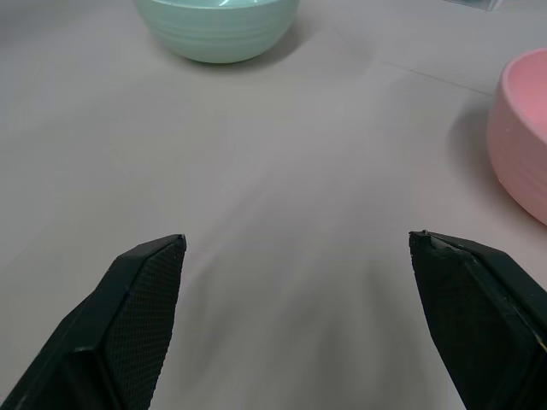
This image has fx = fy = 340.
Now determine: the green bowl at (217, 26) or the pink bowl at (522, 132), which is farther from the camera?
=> The green bowl sits farther back.
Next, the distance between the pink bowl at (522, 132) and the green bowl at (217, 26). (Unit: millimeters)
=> I get 183 millimeters.
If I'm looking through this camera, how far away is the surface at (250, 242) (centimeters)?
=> Depth: 16.7 centimeters.
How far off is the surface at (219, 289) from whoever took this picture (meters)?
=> Maybe 0.149 meters.
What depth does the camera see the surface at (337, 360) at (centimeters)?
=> Looks like 13.0 centimeters.
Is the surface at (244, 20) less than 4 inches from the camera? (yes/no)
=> no
